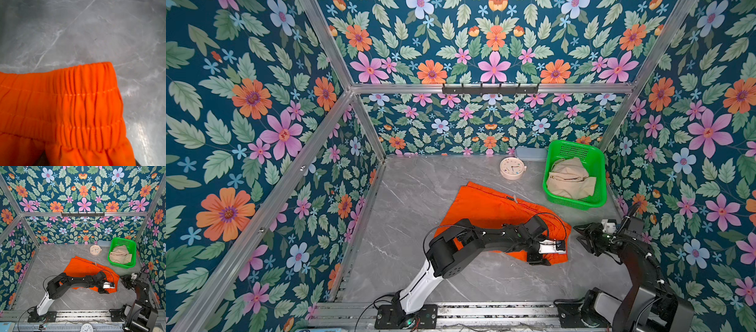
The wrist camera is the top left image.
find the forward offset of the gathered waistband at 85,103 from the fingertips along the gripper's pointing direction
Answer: The gripper's remaining advance to be level with the gathered waistband at 85,103 is 1.9 centimeters.
